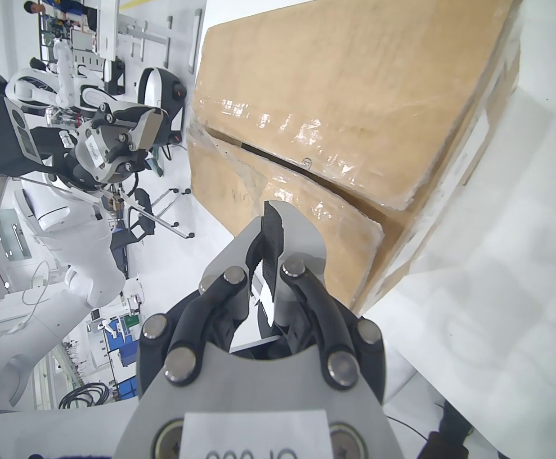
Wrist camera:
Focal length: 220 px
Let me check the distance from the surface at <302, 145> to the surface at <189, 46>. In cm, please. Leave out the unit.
230.1

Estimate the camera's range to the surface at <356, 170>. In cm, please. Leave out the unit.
13.6

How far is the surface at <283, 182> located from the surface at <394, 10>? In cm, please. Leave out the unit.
12.9

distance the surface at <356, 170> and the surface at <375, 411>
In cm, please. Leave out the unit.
11.8

